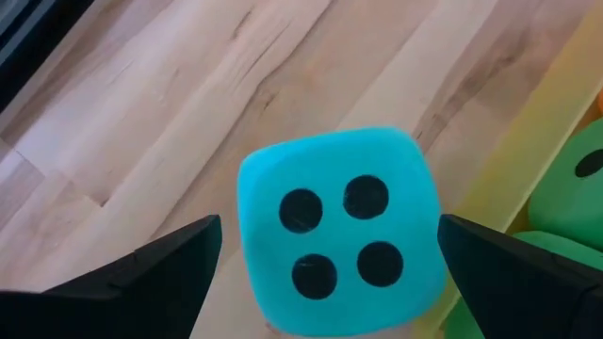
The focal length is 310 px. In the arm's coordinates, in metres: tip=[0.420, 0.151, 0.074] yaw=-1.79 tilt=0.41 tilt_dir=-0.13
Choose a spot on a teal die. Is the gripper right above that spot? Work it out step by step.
Teal die: at (340, 206)
Spot straight below the gripper: (331, 223)
Error right in the picture: about 0.003 m
Error up in the picture: about 0.006 m
Picture right, in the arm's axes = (cos(yaw), sin(yaw)) = (cos(-1.79), sin(-1.79)) = (-0.217, -0.976)
Picture up, in the arm's axes = (-sin(yaw), cos(yaw)) = (0.976, -0.217)
Move = error right * picture right + error up * picture up = 0.003 * (-0.217, -0.976) + 0.006 * (0.976, -0.217) = (0.005, -0.004) m
New position = tip + move = (0.420, 0.151) + (0.005, -0.004) = (0.425, 0.147) m
Distance to move = sqrt(0.005^2 + (-0.004)^2) = 0.006 m
Lined up (within 0.02 m)? 0.006 < 0.02, so yes
